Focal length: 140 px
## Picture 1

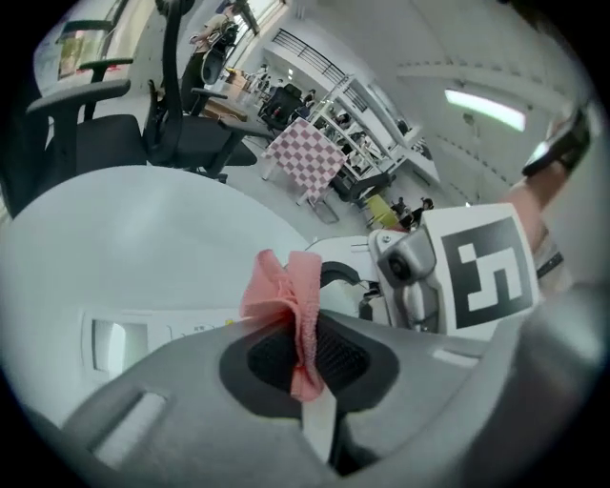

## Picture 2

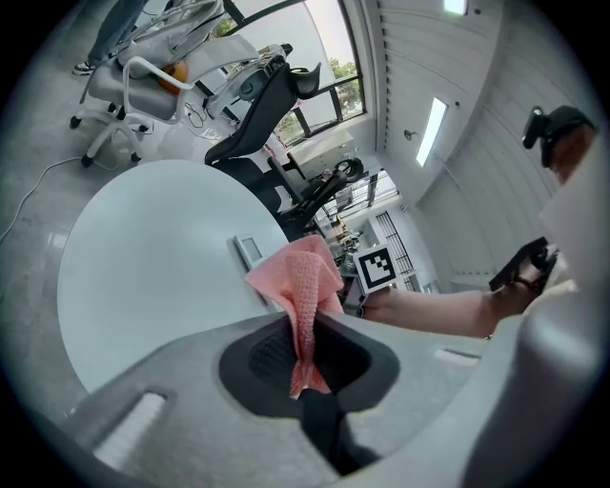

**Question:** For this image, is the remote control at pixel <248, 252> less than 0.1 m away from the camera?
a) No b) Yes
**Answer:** a

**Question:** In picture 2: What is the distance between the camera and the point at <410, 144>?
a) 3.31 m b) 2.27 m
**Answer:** b

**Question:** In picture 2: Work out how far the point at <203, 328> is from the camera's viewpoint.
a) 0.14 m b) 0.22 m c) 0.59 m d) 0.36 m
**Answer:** a

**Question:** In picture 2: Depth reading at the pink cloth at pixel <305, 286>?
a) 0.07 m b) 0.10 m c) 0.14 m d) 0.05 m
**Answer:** b

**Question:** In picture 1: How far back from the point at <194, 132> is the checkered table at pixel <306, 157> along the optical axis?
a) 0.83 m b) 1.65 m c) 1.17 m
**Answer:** a

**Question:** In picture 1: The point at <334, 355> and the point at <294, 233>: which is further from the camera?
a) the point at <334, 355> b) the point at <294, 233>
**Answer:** b

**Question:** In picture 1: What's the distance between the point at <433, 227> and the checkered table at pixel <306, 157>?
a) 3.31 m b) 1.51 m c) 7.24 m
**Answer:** b

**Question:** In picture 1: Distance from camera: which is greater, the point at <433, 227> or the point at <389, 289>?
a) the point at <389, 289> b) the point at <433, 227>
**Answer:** a

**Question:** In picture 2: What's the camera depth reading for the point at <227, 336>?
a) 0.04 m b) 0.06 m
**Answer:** b

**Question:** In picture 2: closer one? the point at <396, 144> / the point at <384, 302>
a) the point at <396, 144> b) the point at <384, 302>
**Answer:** b

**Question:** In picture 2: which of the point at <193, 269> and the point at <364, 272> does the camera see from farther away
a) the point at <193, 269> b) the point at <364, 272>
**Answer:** b

